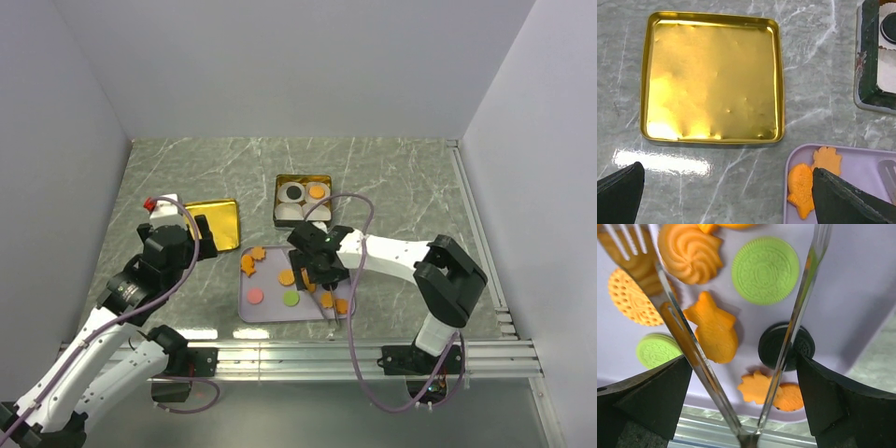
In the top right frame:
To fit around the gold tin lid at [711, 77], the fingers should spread 181 millimeters.
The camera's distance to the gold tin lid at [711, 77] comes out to 383 millimeters.
